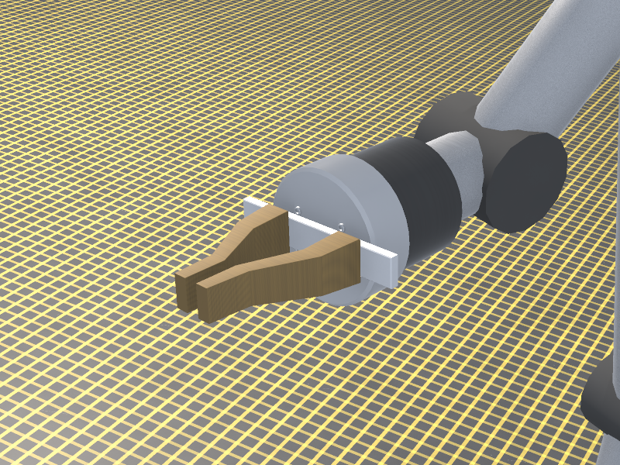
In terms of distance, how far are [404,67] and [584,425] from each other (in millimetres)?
997

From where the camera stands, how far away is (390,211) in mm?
669

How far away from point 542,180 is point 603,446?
284mm

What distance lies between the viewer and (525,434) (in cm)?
111.3

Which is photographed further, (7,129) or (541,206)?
(7,129)

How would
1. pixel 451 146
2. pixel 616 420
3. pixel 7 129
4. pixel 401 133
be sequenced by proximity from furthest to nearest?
1. pixel 401 133
2. pixel 7 129
3. pixel 616 420
4. pixel 451 146

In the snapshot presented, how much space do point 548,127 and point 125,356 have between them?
1.790 ft

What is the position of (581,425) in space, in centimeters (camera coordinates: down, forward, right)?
(17.9, 113.6, 25.1)

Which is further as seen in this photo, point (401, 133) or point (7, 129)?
point (401, 133)

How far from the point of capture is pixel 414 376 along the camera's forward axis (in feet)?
3.870

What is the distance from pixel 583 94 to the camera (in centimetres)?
74.1

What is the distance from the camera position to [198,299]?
625 millimetres

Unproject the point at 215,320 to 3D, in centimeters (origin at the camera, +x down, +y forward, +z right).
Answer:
(4.5, 62.7, -4.8)

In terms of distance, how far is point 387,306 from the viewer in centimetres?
129.6

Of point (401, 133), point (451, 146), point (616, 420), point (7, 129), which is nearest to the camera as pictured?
point (451, 146)

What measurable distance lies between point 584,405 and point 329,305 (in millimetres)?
392

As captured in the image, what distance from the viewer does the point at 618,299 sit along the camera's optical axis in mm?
866

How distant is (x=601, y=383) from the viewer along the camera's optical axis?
0.930 m

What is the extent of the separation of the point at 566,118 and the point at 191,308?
10.59 inches

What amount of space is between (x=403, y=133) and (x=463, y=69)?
34.8cm

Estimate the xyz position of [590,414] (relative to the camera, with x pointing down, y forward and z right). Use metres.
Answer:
(0.140, 0.944, 0.215)

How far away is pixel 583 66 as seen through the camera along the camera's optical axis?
727 mm
